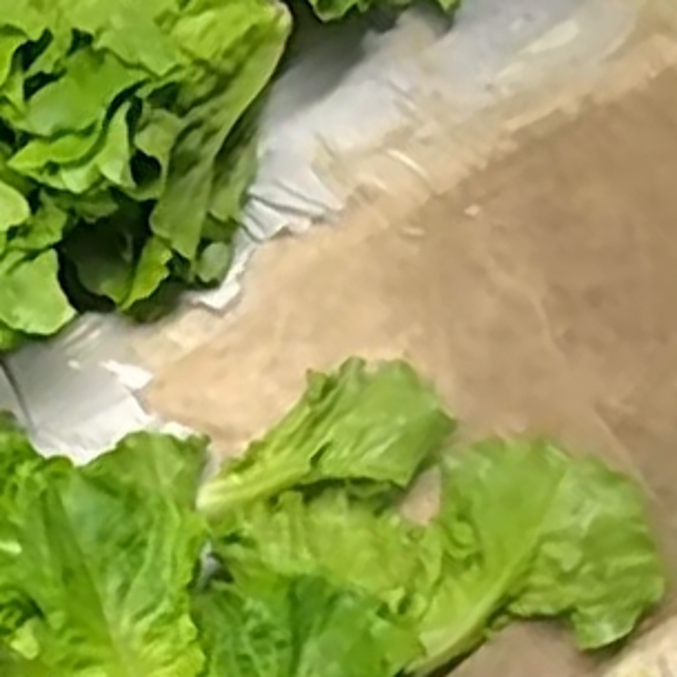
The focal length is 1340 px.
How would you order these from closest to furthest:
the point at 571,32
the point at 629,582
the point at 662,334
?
the point at 629,582 → the point at 662,334 → the point at 571,32

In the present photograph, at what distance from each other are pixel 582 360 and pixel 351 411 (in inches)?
3.70

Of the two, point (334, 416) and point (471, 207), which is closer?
point (334, 416)

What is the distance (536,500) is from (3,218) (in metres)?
0.20

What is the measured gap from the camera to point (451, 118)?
0.55 meters

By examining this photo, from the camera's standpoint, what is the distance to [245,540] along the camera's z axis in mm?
446

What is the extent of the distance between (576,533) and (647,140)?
0.583 ft

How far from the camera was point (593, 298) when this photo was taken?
1.689ft

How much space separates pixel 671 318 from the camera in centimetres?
51.6

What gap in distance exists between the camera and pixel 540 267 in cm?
52.0

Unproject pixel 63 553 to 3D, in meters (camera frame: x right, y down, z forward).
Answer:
(-0.085, 0.066, 0.405)

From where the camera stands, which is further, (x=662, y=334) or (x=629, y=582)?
(x=662, y=334)

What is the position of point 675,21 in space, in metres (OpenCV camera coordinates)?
(0.137, -0.129, 0.574)

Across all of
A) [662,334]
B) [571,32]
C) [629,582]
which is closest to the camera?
[629,582]

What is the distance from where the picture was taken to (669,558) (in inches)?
18.74

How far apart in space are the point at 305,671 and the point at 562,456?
117 mm

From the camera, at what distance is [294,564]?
17.42 inches

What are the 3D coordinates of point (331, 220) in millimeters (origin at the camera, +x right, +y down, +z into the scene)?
(-3, -45, 520)

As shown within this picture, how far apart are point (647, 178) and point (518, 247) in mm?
60

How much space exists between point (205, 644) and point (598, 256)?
21.9 centimetres

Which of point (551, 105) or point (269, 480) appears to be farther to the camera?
point (551, 105)

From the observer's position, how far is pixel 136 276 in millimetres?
482

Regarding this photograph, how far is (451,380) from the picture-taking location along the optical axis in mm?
499
